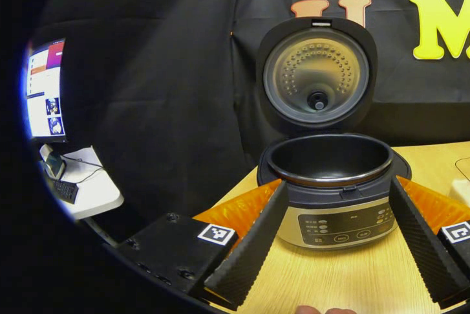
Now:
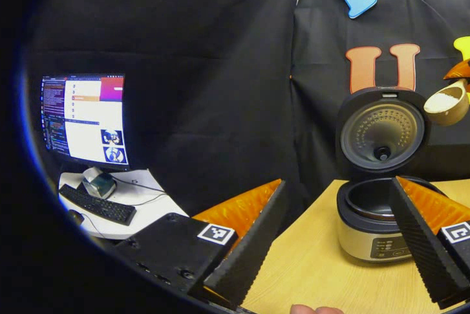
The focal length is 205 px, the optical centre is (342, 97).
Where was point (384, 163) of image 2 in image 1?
[322, 115]
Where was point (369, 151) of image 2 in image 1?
[302, 100]
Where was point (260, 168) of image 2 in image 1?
[200, 137]
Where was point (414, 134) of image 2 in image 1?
[356, 78]
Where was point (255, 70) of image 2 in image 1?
[194, 29]
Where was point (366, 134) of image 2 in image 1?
[296, 77]
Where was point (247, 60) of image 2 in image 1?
[187, 18]
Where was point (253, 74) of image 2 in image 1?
[191, 33]
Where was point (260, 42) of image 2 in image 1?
[203, 0]
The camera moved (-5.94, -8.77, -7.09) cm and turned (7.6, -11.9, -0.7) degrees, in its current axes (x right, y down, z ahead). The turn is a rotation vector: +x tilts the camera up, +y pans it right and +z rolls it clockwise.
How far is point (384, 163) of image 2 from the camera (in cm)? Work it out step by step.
Same point in image 1: (322, 115)
Lens distortion: too large to triangulate
Depth ≈ 46.2 cm
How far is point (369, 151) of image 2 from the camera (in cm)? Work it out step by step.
Same point in image 1: (302, 100)
Lens distortion: too large to triangulate
Depth ≈ 46.0 cm
